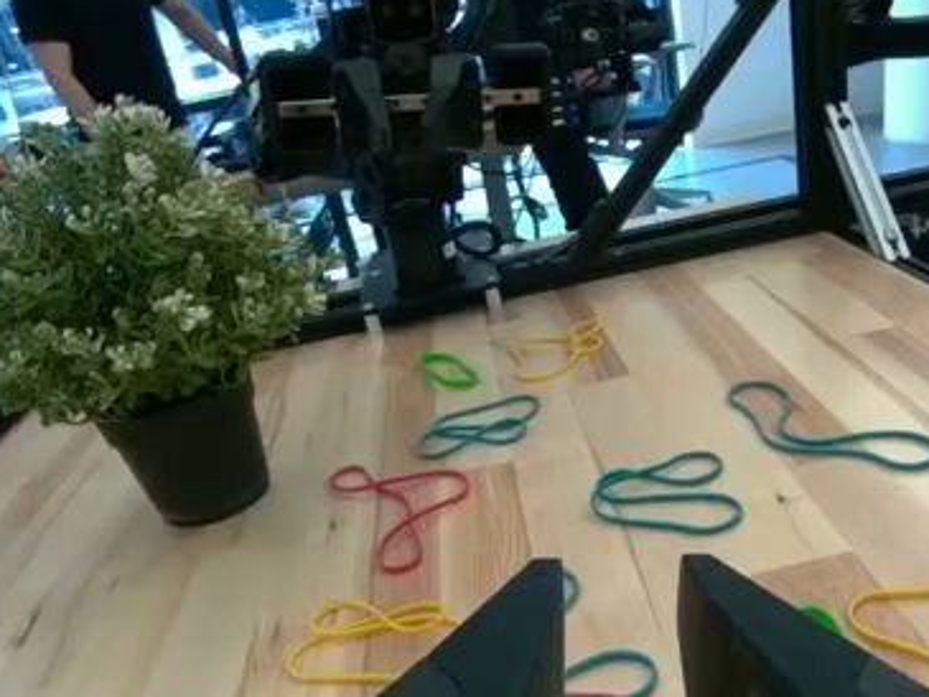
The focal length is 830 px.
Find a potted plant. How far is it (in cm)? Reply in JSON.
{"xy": [115, 286], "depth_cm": 38.0}
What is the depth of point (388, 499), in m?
0.46
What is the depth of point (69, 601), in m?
0.42
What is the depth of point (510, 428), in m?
0.51
